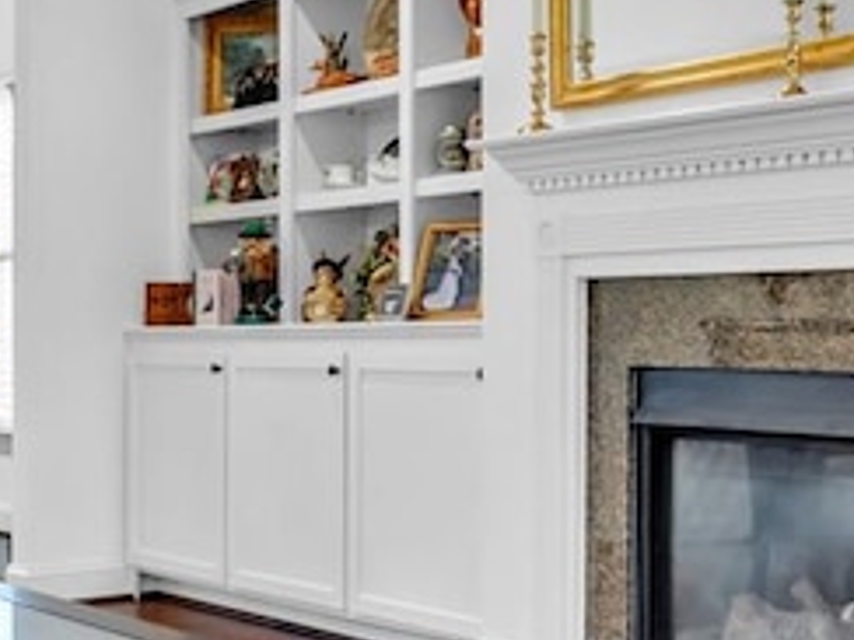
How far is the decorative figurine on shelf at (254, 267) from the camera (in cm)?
537.1
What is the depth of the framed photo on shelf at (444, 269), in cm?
459.4
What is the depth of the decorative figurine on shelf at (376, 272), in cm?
499.6
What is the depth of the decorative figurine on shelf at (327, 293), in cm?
502.3
